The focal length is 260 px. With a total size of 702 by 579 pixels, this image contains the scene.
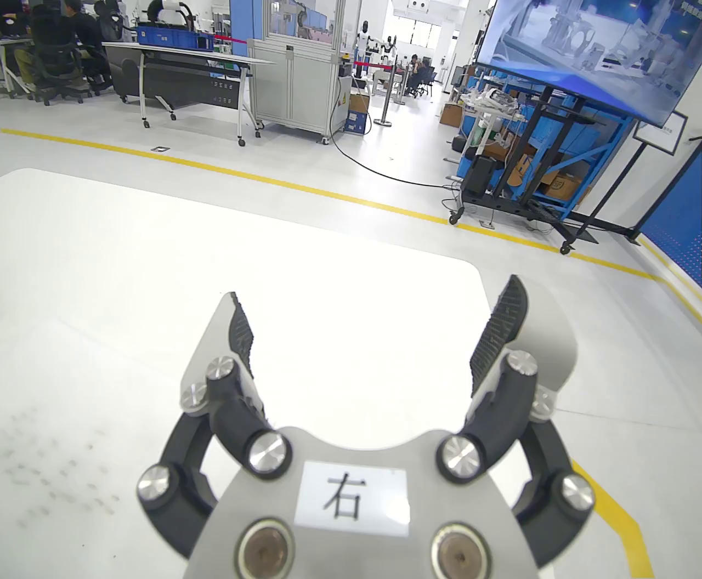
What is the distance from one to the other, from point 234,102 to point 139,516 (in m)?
3.213

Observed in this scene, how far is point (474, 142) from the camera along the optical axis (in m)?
2.789

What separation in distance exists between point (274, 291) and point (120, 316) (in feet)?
0.627

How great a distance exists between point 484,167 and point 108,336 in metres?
2.566

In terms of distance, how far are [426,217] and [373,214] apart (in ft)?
1.449

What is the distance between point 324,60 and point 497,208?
2.372 metres

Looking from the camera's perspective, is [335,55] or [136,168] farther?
[335,55]

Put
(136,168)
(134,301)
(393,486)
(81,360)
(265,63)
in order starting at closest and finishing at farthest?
(393,486) < (81,360) < (134,301) < (136,168) < (265,63)

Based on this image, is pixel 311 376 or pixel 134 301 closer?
pixel 311 376

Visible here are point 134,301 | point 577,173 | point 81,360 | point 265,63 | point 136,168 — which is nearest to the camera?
point 81,360

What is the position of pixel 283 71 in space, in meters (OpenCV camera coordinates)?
(-0.767, -2.253, 2.790)

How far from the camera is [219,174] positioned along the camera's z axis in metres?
2.120

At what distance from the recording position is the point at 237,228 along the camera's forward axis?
0.464 metres

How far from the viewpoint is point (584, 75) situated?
5.132 ft

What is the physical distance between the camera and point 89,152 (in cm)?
212.1

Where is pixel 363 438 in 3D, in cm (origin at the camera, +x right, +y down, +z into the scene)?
(1.1, 15.9, 25.2)

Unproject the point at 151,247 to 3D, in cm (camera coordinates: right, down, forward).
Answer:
(-31.9, -4.5, 40.0)

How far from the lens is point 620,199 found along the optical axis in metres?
2.326

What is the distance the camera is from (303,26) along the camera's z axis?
9.527 feet

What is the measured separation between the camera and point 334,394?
27.9 centimetres

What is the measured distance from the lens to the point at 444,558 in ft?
0.139

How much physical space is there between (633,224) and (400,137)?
9.367ft

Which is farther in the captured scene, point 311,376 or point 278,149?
point 278,149
